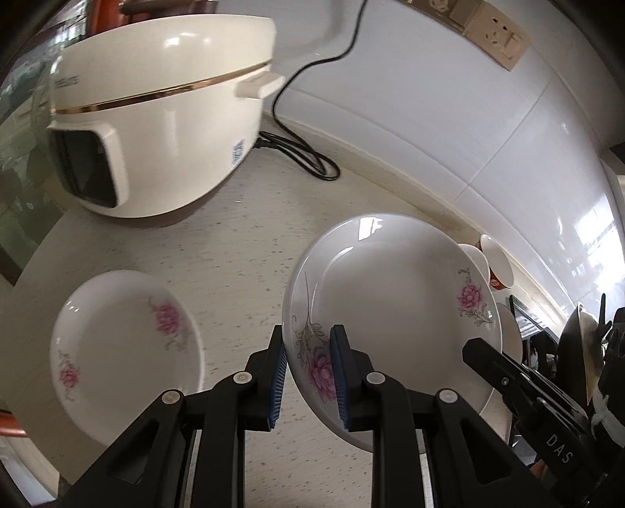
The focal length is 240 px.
(1) Depth estimate for the point at column 432, row 400, please. A rough figure will do.
Solution: 7 centimeters
(2) If I'm looking through this camera, how far away is the cream rice cooker at column 156, row 129? A rough figure will do. Not visible? Then just say 'missing'.
Solution: 13 centimeters
